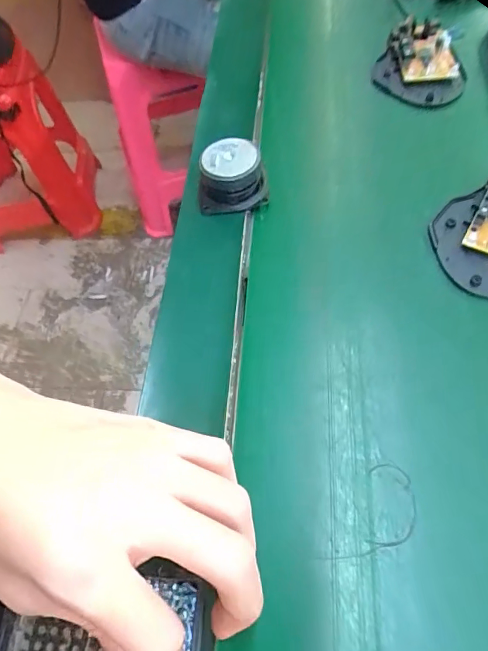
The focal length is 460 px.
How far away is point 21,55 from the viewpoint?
112.0cm

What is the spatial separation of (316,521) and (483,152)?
31.7 cm

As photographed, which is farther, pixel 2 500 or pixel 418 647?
pixel 418 647

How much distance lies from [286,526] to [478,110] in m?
0.35

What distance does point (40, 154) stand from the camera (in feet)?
3.89

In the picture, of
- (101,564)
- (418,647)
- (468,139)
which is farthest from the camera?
(468,139)

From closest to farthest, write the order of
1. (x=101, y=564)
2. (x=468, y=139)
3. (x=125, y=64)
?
1. (x=101, y=564)
2. (x=468, y=139)
3. (x=125, y=64)

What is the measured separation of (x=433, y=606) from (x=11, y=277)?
136.8 cm

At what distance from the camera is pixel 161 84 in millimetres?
977

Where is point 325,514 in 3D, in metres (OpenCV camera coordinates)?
(0.040, 0.093, 0.224)

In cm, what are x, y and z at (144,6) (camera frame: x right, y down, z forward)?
(-17.5, -55.9, 80.0)

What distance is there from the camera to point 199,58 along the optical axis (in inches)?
33.91

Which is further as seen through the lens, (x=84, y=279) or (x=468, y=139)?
(x=84, y=279)

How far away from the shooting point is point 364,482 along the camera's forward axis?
0.755ft

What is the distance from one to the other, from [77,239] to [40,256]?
0.389 ft

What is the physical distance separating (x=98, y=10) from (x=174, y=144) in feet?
1.79

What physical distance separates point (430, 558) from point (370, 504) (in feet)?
0.11

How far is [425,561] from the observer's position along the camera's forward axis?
210 mm

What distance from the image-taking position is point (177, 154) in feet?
4.61

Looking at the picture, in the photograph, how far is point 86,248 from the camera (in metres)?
1.31

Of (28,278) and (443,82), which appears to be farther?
(28,278)

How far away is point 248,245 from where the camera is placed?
0.32m

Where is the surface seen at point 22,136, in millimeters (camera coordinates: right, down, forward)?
(-537, -457, 1106)
